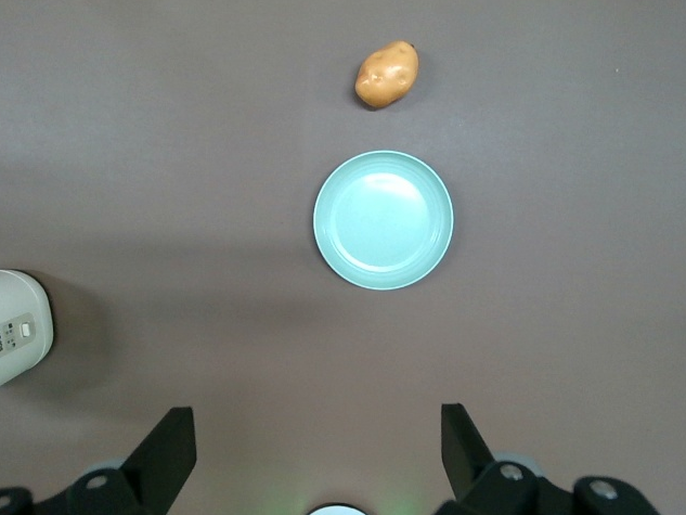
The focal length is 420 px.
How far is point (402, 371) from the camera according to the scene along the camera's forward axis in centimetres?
64.7

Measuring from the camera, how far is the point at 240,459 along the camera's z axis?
26.78 inches

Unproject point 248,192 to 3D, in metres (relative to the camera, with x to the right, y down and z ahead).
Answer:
(-0.138, -0.095, 0.612)

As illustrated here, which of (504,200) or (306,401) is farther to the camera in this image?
(306,401)

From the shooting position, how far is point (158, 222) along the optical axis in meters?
0.624

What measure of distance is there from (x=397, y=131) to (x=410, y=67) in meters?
0.088

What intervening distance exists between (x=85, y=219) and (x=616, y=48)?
31.47 inches

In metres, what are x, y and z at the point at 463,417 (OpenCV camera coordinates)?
(0.036, 0.048, 0.123)

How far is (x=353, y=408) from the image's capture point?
0.660 meters

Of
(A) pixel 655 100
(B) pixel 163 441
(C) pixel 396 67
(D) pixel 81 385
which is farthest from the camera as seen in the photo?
(D) pixel 81 385

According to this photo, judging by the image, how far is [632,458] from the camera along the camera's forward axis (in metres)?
0.658

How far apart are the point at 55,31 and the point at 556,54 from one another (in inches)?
27.52

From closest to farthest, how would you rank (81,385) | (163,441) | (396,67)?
(163,441) < (396,67) < (81,385)

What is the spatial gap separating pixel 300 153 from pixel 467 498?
22.04 inches

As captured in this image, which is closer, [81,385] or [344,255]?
[344,255]

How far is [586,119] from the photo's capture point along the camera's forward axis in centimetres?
58.0

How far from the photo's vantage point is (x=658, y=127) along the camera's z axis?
22.77 inches

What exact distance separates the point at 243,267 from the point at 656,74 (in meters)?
0.646

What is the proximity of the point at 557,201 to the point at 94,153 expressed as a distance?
67.8 cm

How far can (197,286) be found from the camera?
63.7cm

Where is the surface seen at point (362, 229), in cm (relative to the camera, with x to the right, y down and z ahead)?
(2.8, -4.1, 60.2)

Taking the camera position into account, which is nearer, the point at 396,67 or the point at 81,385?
the point at 396,67

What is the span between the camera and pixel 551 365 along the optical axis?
638 millimetres
